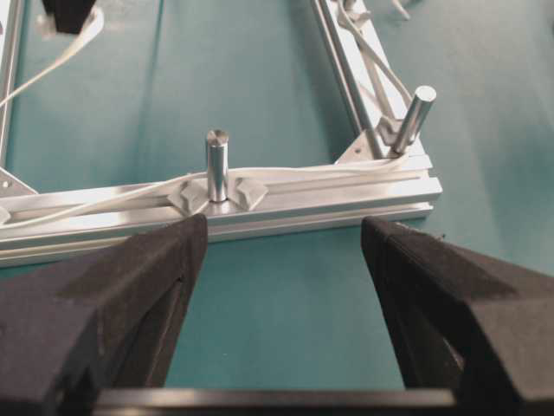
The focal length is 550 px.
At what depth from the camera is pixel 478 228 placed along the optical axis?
0.363m

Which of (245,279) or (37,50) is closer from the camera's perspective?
(245,279)

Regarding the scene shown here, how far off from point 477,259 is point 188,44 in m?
0.381

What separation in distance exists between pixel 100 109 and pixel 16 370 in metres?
0.339

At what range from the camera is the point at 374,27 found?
18.68 inches

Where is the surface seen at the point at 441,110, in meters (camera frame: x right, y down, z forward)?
(0.134, -0.072, 0.422)

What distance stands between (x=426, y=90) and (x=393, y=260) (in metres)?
0.206

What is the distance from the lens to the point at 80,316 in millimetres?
93

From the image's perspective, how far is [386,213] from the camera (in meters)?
0.353

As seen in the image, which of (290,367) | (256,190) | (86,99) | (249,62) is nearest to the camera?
(290,367)

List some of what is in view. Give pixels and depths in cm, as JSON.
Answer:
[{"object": "pin", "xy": [216, 165], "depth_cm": 29.8}]

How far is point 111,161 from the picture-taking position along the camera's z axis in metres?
0.378

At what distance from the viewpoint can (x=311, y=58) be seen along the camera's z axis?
1.477 ft

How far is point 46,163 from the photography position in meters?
0.373

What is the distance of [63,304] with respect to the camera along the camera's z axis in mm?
92

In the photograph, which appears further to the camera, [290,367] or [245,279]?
[245,279]

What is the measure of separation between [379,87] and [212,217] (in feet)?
0.538

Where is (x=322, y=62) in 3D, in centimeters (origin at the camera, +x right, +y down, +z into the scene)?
(4.6, -11.6, 44.8)
